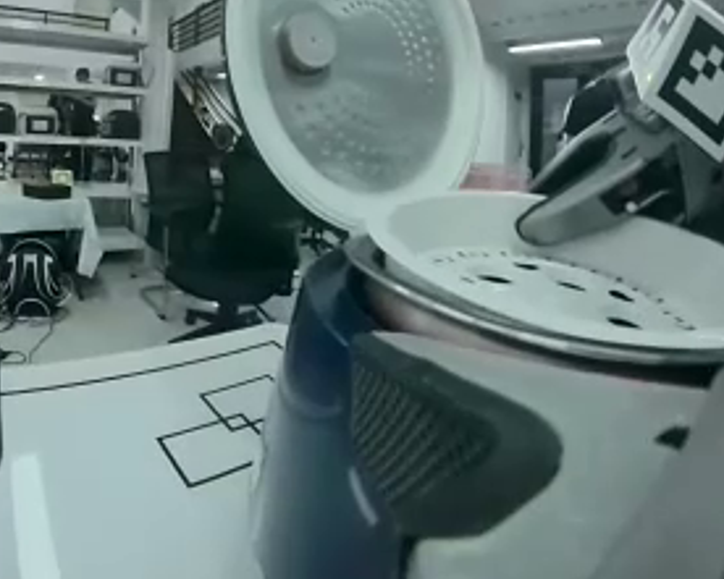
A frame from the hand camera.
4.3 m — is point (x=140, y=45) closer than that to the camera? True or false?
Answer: True.
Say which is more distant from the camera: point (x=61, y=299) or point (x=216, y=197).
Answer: Point (x=216, y=197), by depth.
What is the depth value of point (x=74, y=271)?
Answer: Close to 2.03 m.
